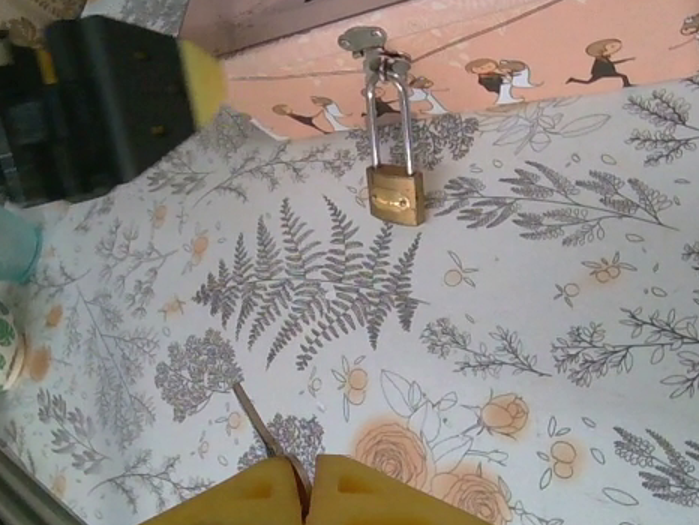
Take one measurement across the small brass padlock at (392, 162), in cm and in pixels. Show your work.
Physical size ~ 7.1 cm
Edge pixels: (382, 71), (399, 223)
Size in pixels = sqrt((399 - 382)**2 + (223 - 71)**2) = 153 px
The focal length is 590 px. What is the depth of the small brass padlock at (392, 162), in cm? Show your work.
Distance from the camera = focal length * physical size / size in pixels = 590 * 7.1 / 153 = 27.4 cm
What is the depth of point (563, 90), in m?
0.258
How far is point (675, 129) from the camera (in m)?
0.232
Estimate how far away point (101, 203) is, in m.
0.485
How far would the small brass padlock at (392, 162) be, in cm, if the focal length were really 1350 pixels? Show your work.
Distance from the camera = focal length * physical size / size in pixels = 1350 * 7.1 / 153 = 62.6 cm
